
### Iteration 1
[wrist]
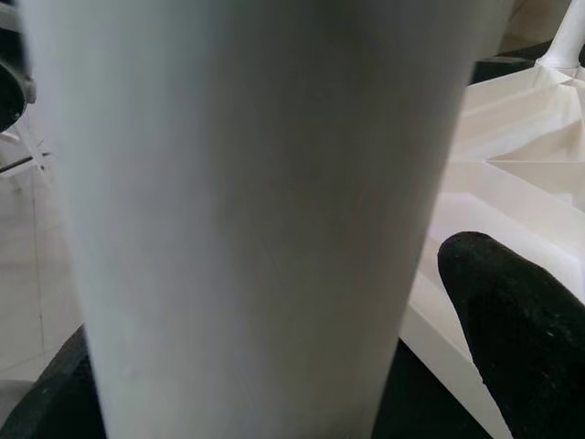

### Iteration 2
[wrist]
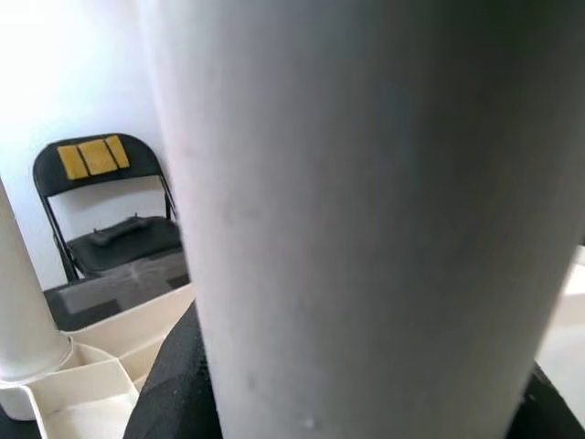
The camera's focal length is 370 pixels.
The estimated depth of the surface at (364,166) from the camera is 1.7 in.
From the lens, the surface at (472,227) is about 1.8 in away.
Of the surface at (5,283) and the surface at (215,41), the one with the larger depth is the surface at (5,283).
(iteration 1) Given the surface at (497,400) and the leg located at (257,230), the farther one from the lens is the surface at (497,400).
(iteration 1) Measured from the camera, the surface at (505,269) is 3.0 in away.
